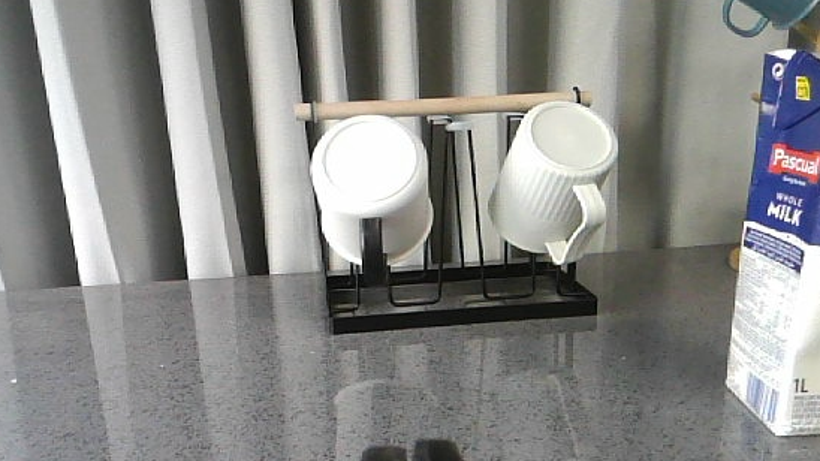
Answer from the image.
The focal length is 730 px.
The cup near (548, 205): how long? 11.7 centimeters.
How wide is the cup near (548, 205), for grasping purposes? 8.1 centimeters.
